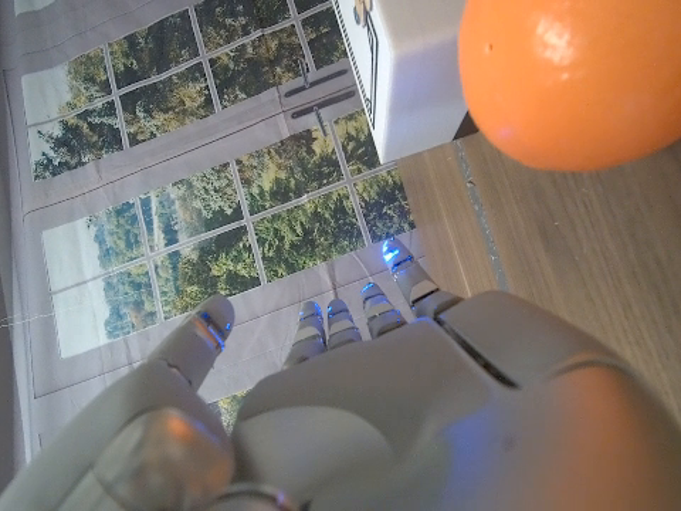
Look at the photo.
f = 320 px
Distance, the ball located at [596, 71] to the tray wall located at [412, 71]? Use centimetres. ~9.9cm.
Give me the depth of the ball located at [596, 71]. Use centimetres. ~7.4cm.
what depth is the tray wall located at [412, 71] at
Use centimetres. ~15.9cm.
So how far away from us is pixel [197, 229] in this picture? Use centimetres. ~57.4cm.
